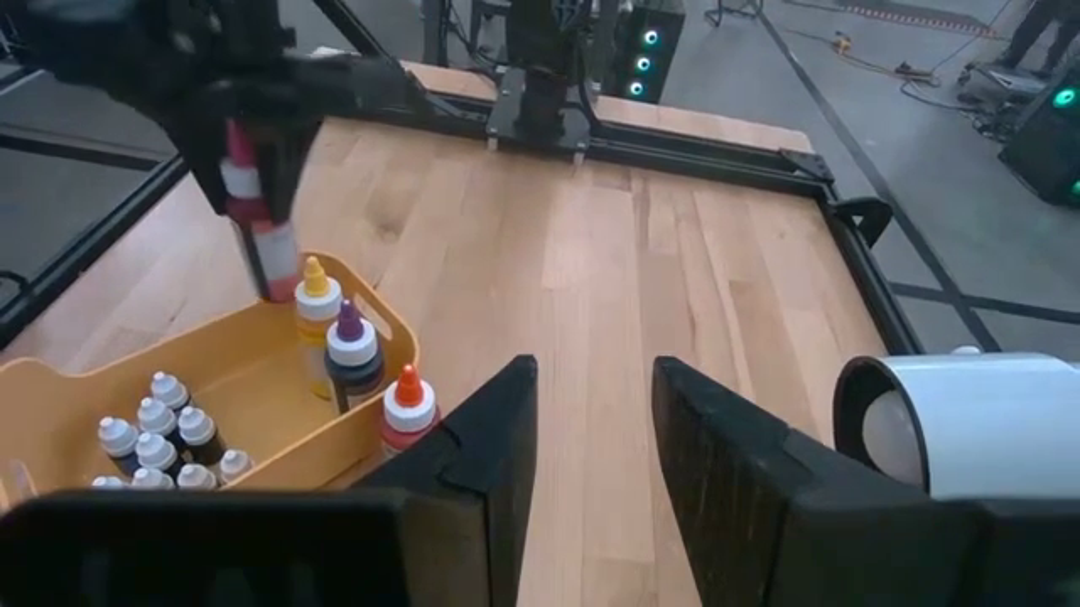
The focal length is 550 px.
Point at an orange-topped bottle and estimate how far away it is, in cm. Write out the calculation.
Pixel: (410, 415)
Edge pixels: (381, 431), (431, 386)
Apparent size = √((431 − 381)² + (431 − 386)²) = 67 px
Physical size ≈ 3.7 cm
Depth = focal length × physical size ÷ apparent size = 550 × 3.7 ÷ 67 = 30.4 cm
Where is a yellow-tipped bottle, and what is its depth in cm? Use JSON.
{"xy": [321, 289], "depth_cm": 33.4}
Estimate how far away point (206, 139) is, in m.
0.286
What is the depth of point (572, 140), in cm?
66.5
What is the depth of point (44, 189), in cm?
172.2
